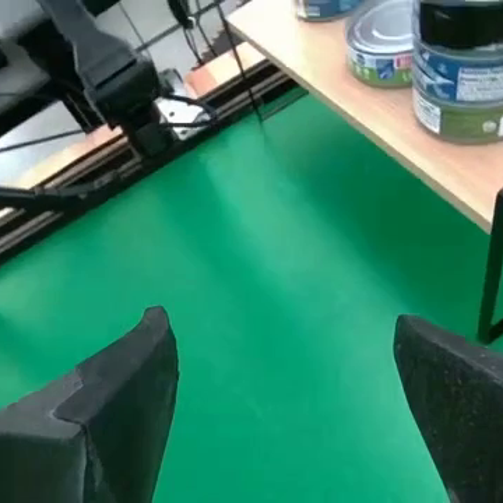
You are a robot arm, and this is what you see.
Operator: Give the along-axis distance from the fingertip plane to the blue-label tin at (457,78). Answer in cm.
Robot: 18.8 cm
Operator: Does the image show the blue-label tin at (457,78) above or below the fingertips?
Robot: above
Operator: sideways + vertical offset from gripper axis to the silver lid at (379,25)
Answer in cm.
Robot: 9.2 cm to the right and 9.9 cm up
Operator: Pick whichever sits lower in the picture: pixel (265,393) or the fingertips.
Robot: pixel (265,393)
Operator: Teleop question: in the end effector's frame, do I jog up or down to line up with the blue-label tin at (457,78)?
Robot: up
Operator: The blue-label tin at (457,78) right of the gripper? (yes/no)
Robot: yes
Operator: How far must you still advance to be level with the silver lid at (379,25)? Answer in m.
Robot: 0.300 m
